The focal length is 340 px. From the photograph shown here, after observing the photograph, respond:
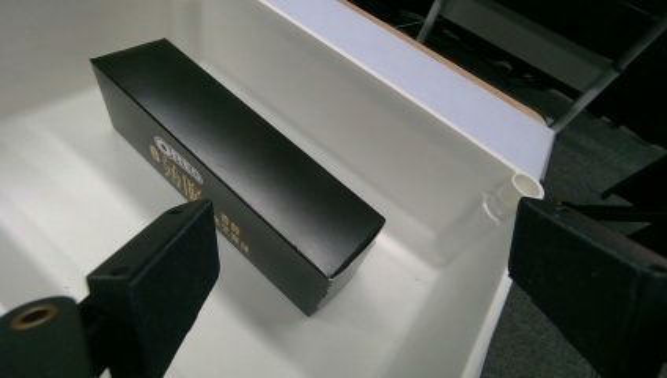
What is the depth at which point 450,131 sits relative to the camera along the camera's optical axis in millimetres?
205

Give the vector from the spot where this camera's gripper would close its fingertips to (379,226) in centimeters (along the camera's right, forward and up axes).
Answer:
(1.5, 6.3, -1.3)

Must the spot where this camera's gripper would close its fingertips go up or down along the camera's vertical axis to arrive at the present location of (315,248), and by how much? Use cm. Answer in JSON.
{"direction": "down", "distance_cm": 2.1}

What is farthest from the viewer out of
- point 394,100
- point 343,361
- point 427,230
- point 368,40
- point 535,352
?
point 535,352

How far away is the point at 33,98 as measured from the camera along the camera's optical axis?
0.22m

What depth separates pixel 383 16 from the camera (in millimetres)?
1963

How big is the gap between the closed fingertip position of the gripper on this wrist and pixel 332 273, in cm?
5.2

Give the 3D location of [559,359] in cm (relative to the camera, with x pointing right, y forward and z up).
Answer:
(67.9, 101.7, -51.3)

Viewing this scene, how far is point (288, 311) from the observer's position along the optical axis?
194mm

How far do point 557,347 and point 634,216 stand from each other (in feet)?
1.73

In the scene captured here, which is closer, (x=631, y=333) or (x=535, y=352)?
(x=631, y=333)

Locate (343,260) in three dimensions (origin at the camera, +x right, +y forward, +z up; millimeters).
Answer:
(5, 159, -33)

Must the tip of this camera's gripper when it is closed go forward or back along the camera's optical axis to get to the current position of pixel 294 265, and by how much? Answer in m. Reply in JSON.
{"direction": "forward", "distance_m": 0.052}

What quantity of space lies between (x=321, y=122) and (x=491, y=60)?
7.137 feet

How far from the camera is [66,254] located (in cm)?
18.1

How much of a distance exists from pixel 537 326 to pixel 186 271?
4.146ft

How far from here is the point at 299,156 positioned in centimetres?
18.8

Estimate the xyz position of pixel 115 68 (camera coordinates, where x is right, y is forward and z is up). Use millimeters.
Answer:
(-124, 193, 69)

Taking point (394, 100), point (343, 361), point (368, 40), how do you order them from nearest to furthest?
point (343, 361), point (394, 100), point (368, 40)

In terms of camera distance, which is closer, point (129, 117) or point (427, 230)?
point (129, 117)

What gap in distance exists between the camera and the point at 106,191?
0.21 meters

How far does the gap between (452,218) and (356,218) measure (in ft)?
0.30

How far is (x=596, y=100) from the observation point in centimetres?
198.5

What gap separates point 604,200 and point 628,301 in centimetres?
187.9

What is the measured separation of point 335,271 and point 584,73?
1.88 metres

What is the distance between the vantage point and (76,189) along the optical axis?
0.669 feet

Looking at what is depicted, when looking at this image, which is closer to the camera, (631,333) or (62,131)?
(631,333)
